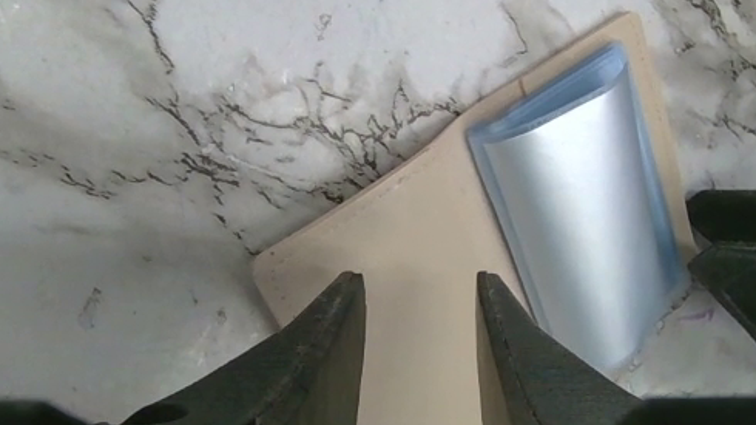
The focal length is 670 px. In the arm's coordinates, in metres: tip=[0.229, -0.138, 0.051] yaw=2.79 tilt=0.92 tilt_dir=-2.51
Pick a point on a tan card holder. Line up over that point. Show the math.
Tan card holder: pixel (409, 234)
Going straight down, the gripper lands at: (338, 255)
Error right in the image ≈ 0.023 m
Error up in the image ≈ 0.004 m
Image right, in the arm's axes = (cos(yaw), sin(yaw)) = (cos(2.79), sin(2.79)) = (-0.939, 0.344)
Image up, in the arm's axes = (-sin(yaw), cos(yaw)) = (-0.344, -0.939)
Move = error right × image right + error up × image up = 0.023 × (-0.939, 0.344) + 0.004 × (-0.344, -0.939) = (-0.023, 0.004) m
Goal = tip + move = (0.229, -0.138) + (-0.023, 0.004) = (0.206, -0.134) m
Distance to move = √((-0.023)² + 0.004²) = 0.023 m
Lined up to begin with (within 0.02 m)? 0.023 ≥ 0.02, so no
